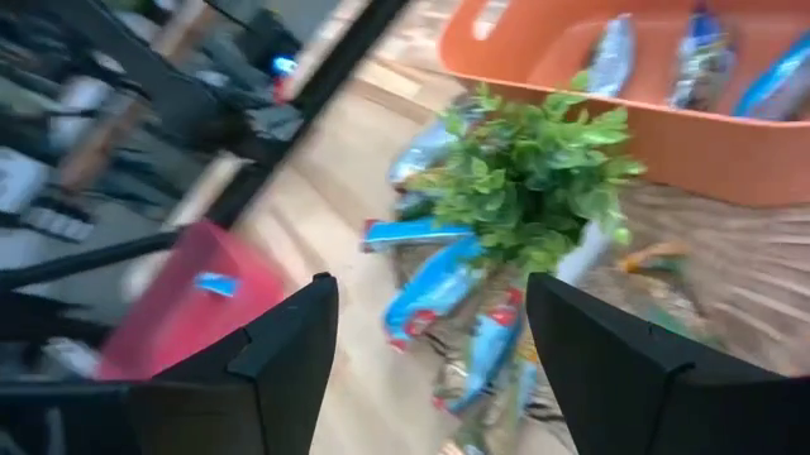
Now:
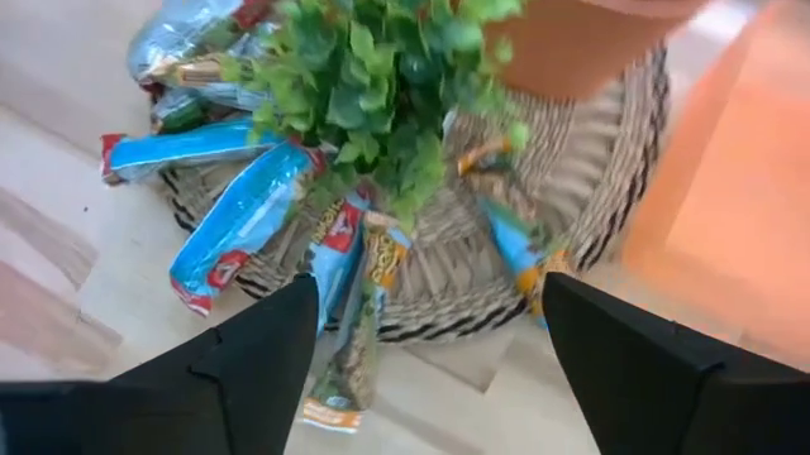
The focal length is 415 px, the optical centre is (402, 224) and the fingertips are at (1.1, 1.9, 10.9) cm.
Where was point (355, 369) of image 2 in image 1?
[493, 427]
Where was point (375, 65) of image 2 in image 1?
[484, 182]
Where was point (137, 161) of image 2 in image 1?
[380, 237]
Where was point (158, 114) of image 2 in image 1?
[399, 207]
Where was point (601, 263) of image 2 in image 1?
out of view
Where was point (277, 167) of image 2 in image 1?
[465, 250]
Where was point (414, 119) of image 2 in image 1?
[540, 218]
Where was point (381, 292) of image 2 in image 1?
[532, 368]
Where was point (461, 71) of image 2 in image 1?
[582, 183]
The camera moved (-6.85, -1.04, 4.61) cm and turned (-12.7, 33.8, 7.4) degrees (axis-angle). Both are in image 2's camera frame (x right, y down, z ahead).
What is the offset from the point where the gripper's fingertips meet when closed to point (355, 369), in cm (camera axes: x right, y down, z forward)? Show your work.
In image 1: (493, 427)
Lens distortion: small
Corrected for the turn = (493, 427) rotated by (12.7, -33.8, -7.4) degrees = (261, 329)
Shift in x = 261 − 355 = -94 px
Pixels from centre = 261 − 402 = -141 px
Depth = (focal length × move right − pixels from centre × move ahead) / shift = (415 × (-6.85) − (-141) × 4.61) / (-94) = (-2842.75 − (-650.01)) / (-94) = -2192.74 / (-94) = 23.3 cm
Right of the camera = (x − centre x) × depth / focal length = (355 − 402) × 23.3 / 415 = -2.6 cm
Down from the camera = (y − centre y) × depth / focal length = (369 − 224) × 23.3 / 415 = 8.1 cm
Offset = (right, down, depth) − fingertips = (-2.6, 8.1, 23.3) − (1.1, 1.9, 10.9) = (-3.7, 6.2, 12.4) cm
Between the fingers? no
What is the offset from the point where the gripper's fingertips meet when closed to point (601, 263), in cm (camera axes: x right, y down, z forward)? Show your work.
In image 1: out of view, so can't triangulate
Estimated depth ≈ 27.4 cm
Right of the camera = (x − centre x) × depth / focal length = (601 − 402) × 27.4 / 415 = 13.1 cm
Down from the camera = (y − centre y) × depth / focal length = (263 − 224) × 27.4 / 415 = 2.6 cm
Offset = (right, down, depth) − fingertips = (13.1, 2.6, 27.4) − (1.1, 1.9, 10.9) = (12.0, 0.7, 16.5) cm
Between the fingers? no
